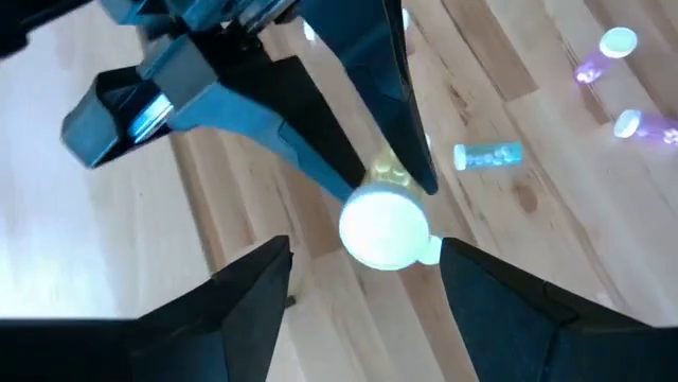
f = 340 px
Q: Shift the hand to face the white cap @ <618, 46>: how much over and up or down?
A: Right by 9.3 inches, up by 3.0 inches
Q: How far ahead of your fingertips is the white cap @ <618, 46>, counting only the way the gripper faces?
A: 9.2 inches
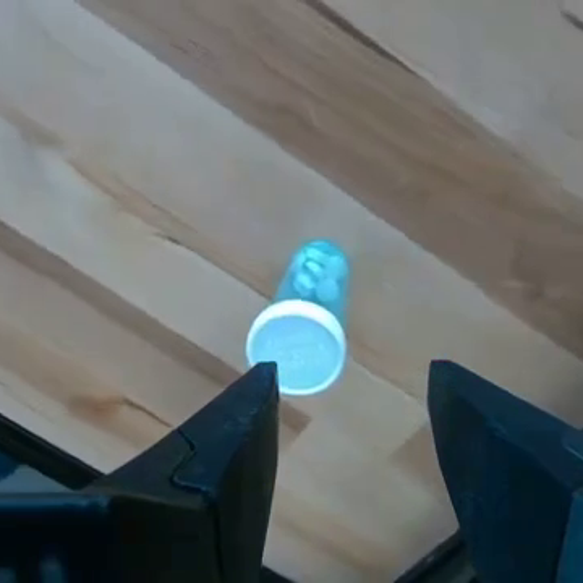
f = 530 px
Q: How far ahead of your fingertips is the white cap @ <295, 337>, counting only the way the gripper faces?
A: 1.2 inches
